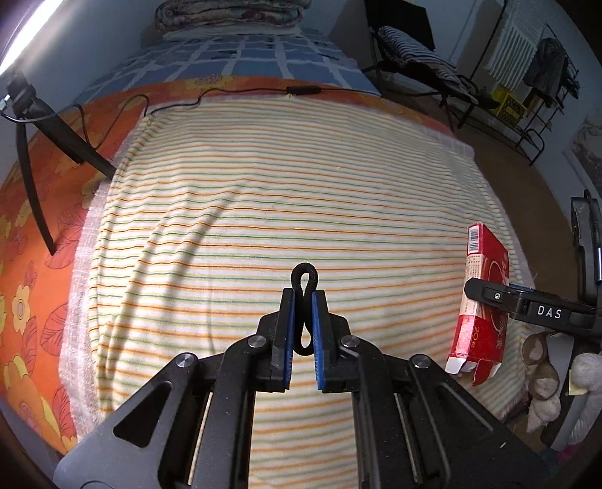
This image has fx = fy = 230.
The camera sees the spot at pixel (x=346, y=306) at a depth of 7.1 inches.
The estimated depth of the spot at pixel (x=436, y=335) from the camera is 7.0 inches.
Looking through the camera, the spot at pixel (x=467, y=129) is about 52.7 inches away.
